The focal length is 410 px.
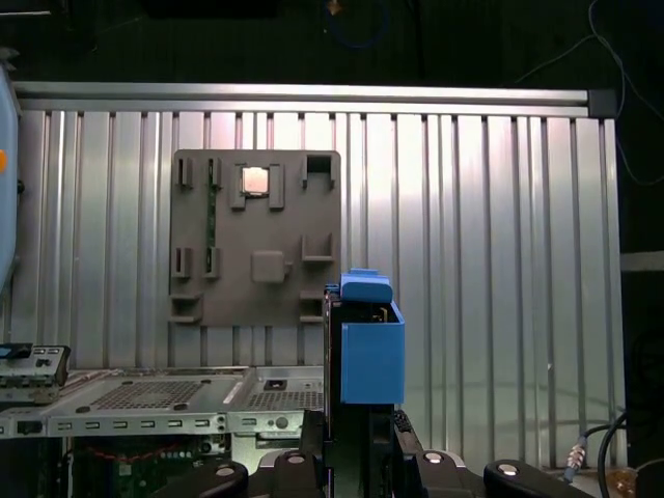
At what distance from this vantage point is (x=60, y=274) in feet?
1.63

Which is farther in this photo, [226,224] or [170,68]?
[170,68]

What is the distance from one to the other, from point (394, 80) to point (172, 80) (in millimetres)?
721

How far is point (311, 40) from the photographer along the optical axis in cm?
133.7

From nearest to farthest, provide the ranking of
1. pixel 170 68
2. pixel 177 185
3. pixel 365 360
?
pixel 365 360
pixel 177 185
pixel 170 68

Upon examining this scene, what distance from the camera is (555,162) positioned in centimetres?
53.2

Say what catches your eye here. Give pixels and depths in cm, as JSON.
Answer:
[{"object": "disk", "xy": [370, 347], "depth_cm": 12.4}]

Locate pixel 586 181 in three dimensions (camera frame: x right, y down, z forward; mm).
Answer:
(333, -95, 532)

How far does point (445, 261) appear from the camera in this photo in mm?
518

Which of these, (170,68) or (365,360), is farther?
(170,68)

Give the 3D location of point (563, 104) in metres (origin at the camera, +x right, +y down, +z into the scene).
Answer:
(0.308, -0.199, 0.540)

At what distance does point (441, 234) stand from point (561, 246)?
15.8 cm

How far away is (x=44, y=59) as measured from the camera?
1.30 m

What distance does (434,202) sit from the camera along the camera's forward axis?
1.713 ft

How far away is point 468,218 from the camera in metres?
0.52

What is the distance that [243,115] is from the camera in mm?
518

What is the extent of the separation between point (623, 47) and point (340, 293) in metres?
1.76

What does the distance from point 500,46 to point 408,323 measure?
4.138 ft
